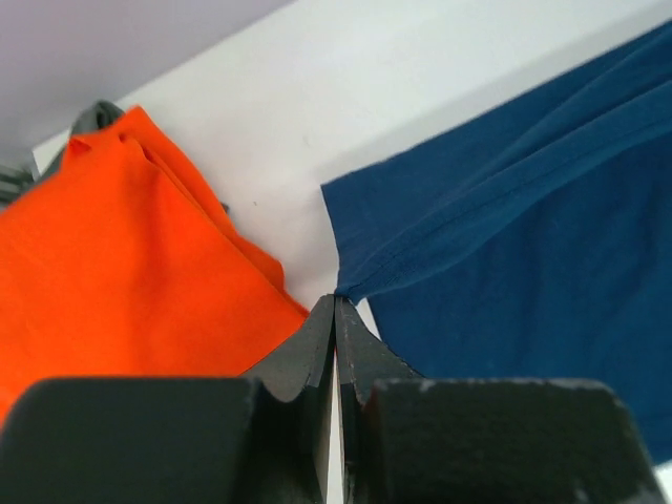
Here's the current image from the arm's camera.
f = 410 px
**Question:** distance camera the spot at x=309, y=303
(in inches) Return JSON.
**Answer:** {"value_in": 12.6}

**Question:** Camera distance of the spot at x=580, y=134 (inches)? Return JSON.
**Answer:** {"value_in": 10.5}

**Question:** What distance separates the spot at x=438, y=78 from the camera (inches)? Return JSON.
**Answer:** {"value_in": 12.3}

**Question:** How far is the spot at x=338, y=92 beyond the spot at x=160, y=441 as seen from the camera (inches)? Return JSON.
**Answer:** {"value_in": 11.7}

**Question:** From this vantage point, how far off is the spot at x=336, y=80 (inches)? Return JSON.
**Answer:** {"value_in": 12.9}

